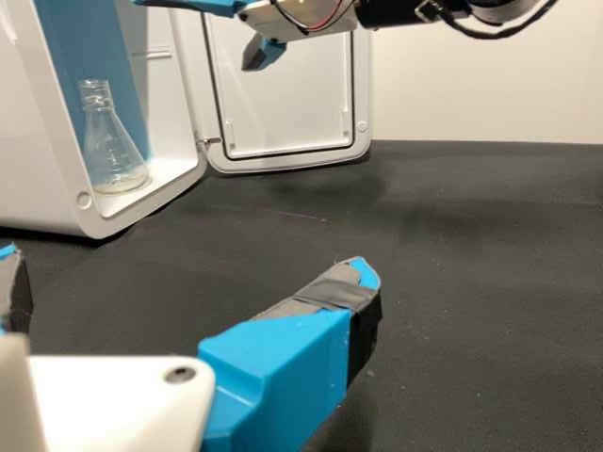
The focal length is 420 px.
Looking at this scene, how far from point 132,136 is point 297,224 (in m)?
0.330

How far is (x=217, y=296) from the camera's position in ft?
1.247

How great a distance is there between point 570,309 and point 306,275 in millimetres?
214

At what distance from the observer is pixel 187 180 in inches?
24.96

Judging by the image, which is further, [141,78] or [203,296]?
[141,78]

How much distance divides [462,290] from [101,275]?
1.133ft

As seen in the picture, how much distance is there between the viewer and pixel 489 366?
0.283m

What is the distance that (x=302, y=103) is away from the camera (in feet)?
2.134

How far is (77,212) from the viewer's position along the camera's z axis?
454mm

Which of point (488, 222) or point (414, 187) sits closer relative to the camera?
point (488, 222)

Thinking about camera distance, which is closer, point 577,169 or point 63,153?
point 63,153

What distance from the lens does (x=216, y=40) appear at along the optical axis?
598 millimetres

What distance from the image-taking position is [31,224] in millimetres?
486

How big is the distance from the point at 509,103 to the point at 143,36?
22.85 inches

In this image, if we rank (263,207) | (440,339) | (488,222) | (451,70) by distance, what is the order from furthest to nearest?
(451,70) → (263,207) → (488,222) → (440,339)

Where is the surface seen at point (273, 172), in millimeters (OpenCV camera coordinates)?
(-42, -89, 684)

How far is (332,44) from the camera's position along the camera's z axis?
619 millimetres

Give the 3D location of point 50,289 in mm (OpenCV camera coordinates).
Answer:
(-240, 60, 412)

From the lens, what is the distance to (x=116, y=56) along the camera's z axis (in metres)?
0.616

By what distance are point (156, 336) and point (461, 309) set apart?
24.3 cm

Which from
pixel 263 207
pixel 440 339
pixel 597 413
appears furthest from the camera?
pixel 263 207

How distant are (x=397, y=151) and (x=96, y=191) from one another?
0.478 meters

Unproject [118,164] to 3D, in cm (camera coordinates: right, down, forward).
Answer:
(-23.8, -8.3, 55.9)
